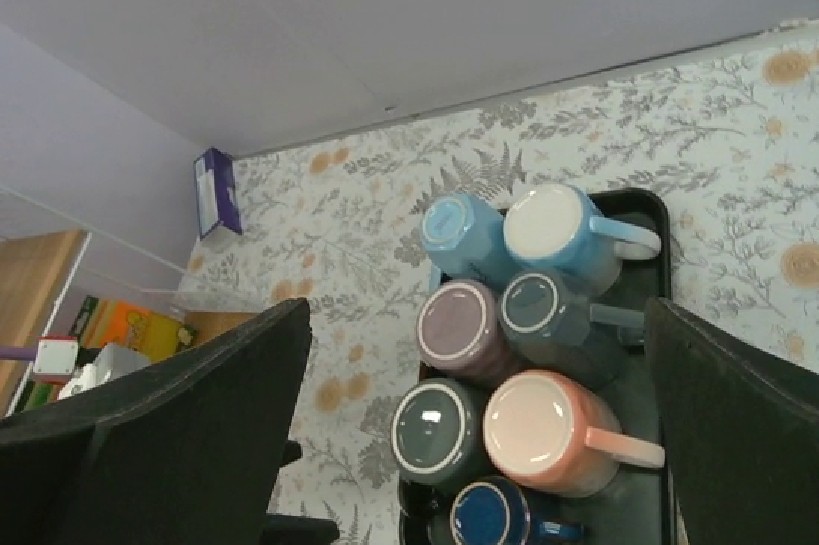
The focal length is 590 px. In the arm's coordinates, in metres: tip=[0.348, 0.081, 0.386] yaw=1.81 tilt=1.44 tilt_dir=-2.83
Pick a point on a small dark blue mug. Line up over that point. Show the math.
Small dark blue mug: pixel (505, 527)
Spot straight below the gripper: (734, 495)
Error right in the picture ≈ -0.146 m
Error up in the picture ≈ -0.021 m
Picture right, in the arm's axes = (cos(yaw), sin(yaw)) = (cos(1.81), sin(1.81)) = (-0.237, 0.972)
Picture up, in the arm's axes = (-sin(yaw), cos(yaw)) = (-0.972, -0.237)
Move = error right × picture right + error up × picture up = -0.146 × (-0.237, 0.972) + (-0.021) × (-0.972, -0.237) = (0.055, -0.137) m
Goal = tip + move = (0.348, 0.081) + (0.055, -0.137) = (0.403, -0.056) m
Length of the move = √(0.055² + (-0.137)²) = 0.148 m
Lined up before moving (within 0.02 m)? 0.148 ≥ 0.02, so no
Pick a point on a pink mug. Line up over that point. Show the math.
Pink mug: pixel (556, 438)
Spot straight below the gripper: (734, 495)
Error right in the picture ≈ -0.098 m
Error up in the picture ≈ 0.033 m
Picture right, in the arm's axes = (cos(yaw), sin(yaw)) = (cos(1.81), sin(1.81)) = (-0.237, 0.972)
Picture up, in the arm's axes = (-sin(yaw), cos(yaw)) = (-0.972, -0.237)
Move = error right × picture right + error up × picture up = -0.098 × (-0.237, 0.972) + 0.033 × (-0.972, -0.237) = (-0.009, -0.103) m
Goal = tip + move = (0.348, 0.081) + (-0.009, -0.103) = (0.339, -0.022) m
Length of the move = √((-0.009)² + (-0.103)²) = 0.103 m
Lined up before moving (within 0.02 m)? 0.103 ≥ 0.02, so no
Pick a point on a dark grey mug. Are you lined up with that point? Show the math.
Dark grey mug: pixel (565, 331)
Spot straight below the gripper: (734, 495)
Error right in the picture ≈ -0.081 m
Error up in the picture ≈ 0.105 m
Picture right, in the arm's axes = (cos(yaw), sin(yaw)) = (cos(1.81), sin(1.81)) = (-0.237, 0.972)
Picture up, in the arm's axes = (-sin(yaw), cos(yaw)) = (-0.972, -0.237)
Move = error right × picture right + error up × picture up = -0.081 × (-0.237, 0.972) + 0.105 × (-0.972, -0.237) = (-0.083, -0.104) m
Goal = tip + move = (0.348, 0.081) + (-0.083, -0.104) = (0.265, -0.023) m
Length of the move = √((-0.083)² + (-0.104)²) = 0.133 m
Lined up (within 0.02 m)? 0.133 ≥ 0.02, so no
